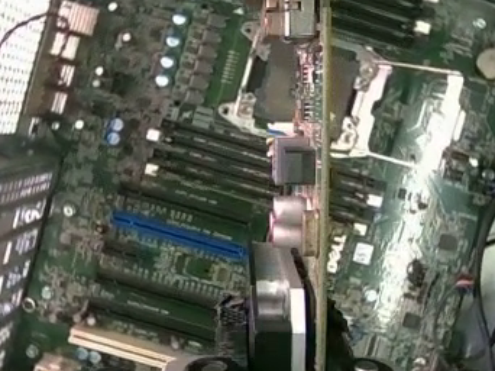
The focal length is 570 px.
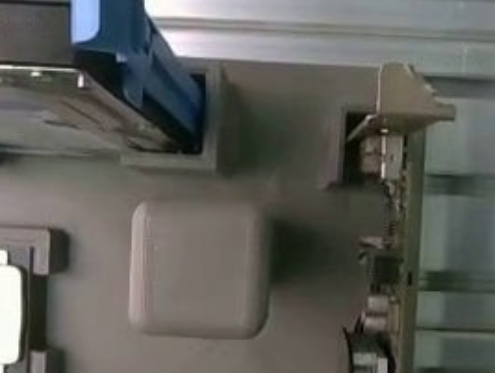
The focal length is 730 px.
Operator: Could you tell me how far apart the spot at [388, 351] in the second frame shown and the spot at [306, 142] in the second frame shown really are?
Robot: It comes to 10.4 cm.
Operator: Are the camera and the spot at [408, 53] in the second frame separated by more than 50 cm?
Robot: no
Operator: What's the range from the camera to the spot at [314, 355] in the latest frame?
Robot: Estimated at 28.8 cm.
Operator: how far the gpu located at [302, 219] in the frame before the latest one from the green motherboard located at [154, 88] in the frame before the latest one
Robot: Looks like 25.3 cm.
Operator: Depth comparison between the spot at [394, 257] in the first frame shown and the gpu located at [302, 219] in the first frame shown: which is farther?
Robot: That would be the spot at [394, 257] in the first frame shown.
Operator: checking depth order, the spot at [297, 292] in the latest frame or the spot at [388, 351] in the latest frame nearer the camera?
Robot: That would be the spot at [388, 351] in the latest frame.
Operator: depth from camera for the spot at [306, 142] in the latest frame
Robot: Approximately 29.3 cm.
